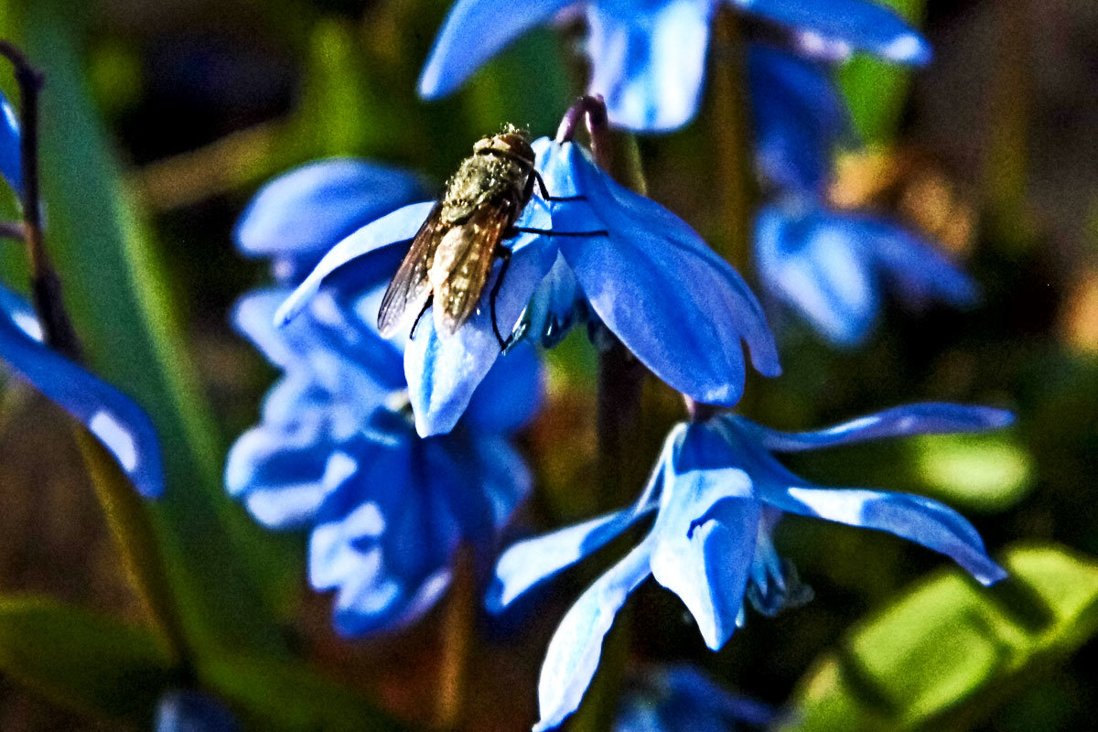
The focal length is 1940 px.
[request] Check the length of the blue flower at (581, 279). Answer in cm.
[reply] 2.0 cm or so.
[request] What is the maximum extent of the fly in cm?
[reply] About 1.1 cm.
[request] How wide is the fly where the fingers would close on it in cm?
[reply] I'd say 0.4 cm.
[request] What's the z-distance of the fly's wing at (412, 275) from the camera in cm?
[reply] 9.1 cm from the camera.
